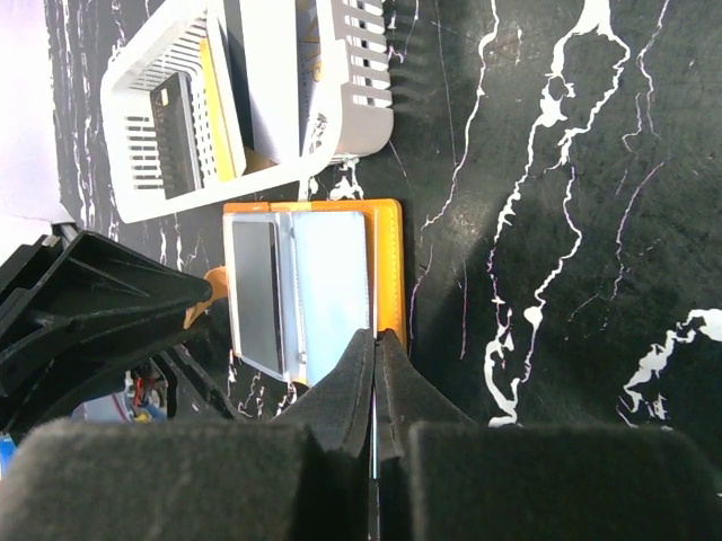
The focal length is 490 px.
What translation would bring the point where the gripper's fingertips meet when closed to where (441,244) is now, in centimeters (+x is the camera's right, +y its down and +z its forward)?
(2.9, -3.1, 5.0)

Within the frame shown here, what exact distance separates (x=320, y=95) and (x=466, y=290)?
4.36 inches

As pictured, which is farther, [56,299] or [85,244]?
[85,244]

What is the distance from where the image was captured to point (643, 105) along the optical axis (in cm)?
13.6

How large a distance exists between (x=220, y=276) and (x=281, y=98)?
0.145 m

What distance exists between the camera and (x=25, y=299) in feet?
0.804

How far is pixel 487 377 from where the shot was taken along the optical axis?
0.624 ft

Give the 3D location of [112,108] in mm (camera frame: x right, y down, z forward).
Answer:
(-183, -119, 367)

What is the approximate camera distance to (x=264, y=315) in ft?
0.936

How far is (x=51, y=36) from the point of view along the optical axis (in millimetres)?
618

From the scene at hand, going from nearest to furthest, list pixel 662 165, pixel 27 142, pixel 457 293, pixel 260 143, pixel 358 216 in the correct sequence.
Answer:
1. pixel 662 165
2. pixel 457 293
3. pixel 358 216
4. pixel 260 143
5. pixel 27 142

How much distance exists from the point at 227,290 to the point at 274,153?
0.372ft

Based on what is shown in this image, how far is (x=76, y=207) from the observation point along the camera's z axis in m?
0.644

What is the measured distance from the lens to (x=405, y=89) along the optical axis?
7.94 inches

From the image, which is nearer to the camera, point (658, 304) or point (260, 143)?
point (658, 304)

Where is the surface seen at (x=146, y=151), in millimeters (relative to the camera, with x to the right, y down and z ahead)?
(-163, -91, 379)

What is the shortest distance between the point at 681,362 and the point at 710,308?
1.8 centimetres

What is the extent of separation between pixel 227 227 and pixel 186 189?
62 mm

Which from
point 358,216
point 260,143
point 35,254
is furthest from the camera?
point 35,254

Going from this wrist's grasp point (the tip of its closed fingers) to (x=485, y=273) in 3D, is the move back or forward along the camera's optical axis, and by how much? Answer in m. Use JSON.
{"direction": "forward", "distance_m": 0.035}

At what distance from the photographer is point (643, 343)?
145mm

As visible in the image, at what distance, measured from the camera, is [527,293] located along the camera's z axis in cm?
17.2

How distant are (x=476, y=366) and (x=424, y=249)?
53 millimetres

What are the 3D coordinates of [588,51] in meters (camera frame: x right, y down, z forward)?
(0.069, -0.067, 0.146)

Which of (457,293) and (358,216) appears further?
(358,216)

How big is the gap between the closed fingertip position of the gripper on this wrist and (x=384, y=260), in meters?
0.069

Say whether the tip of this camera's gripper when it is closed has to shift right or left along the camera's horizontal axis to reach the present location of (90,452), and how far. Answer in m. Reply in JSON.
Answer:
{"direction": "left", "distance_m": 0.022}
